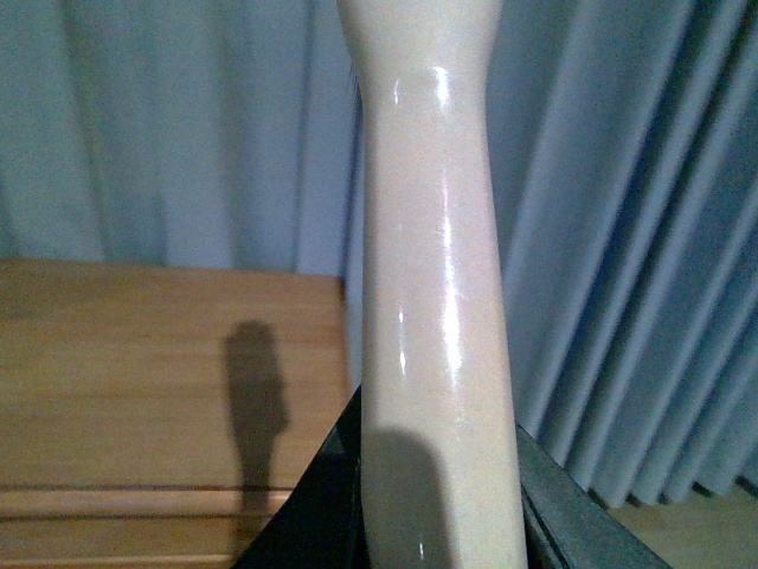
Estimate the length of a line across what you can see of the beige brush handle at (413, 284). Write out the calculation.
Real span ≈ 2.3 cm
Endpoints: (363, 287), (499, 281)
Apparent span = sqrt((499 - 363)^2 + (287 - 281)^2) = 136 px
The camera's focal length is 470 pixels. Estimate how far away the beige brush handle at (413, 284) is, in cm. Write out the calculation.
Depth = focal length * real span / apparent span = 470 * 2.3 / 136 = 7.9 cm
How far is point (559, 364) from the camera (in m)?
0.816
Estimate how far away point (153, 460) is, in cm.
39.3
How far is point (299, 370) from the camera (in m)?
0.517
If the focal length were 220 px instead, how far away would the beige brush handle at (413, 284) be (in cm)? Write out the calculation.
Depth = focal length * real span / apparent span = 220 * 2.3 / 136 = 3.7 cm
